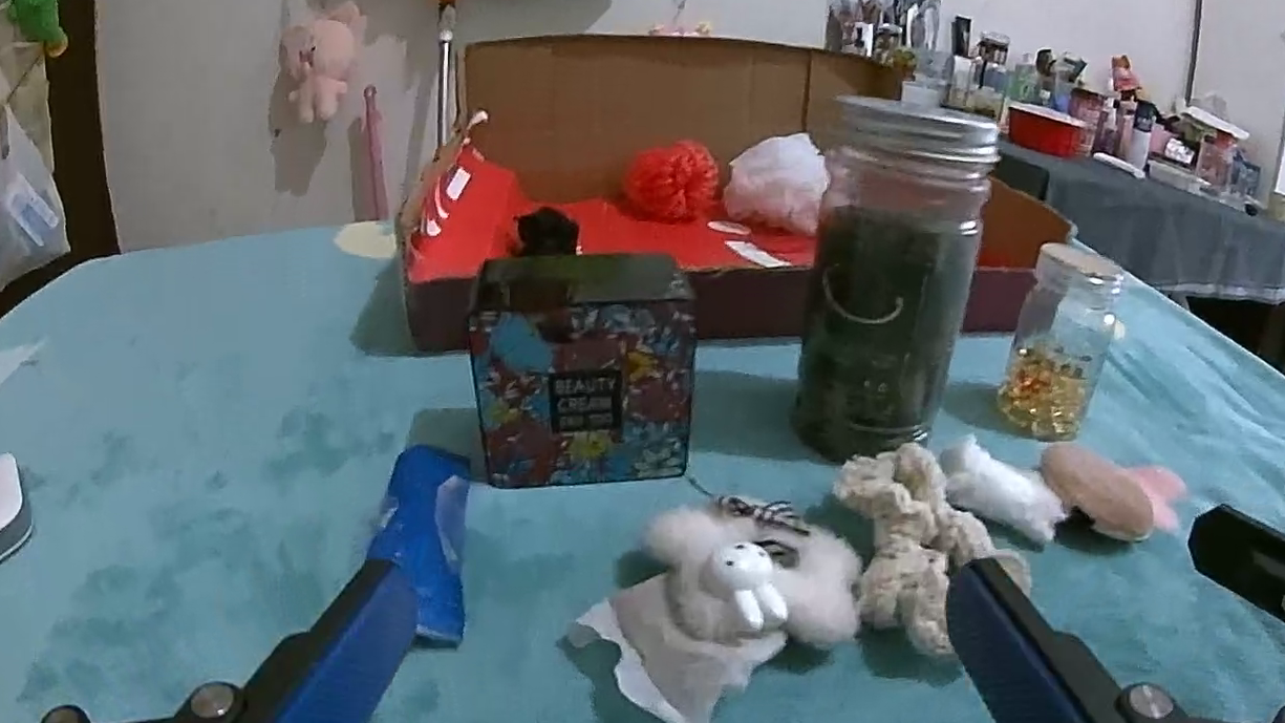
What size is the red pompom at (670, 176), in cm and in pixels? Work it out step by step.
True size ≈ 5.8 cm
Endpoints: (663, 147), (681, 222)
Size in the image = √((681 - 663)² + (222 - 147)²) = 77 px
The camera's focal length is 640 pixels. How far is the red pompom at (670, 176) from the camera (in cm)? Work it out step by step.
Depth = focal length · true size / size in the image = 640 · 5.8 / 77 = 48.2 cm
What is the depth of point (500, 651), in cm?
15.1
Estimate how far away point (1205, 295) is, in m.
0.964
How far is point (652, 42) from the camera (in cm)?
45.9
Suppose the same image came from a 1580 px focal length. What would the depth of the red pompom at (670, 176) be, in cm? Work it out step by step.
Depth = focal length · true size / size in the image = 1580 · 5.8 / 77 = 119.0 cm
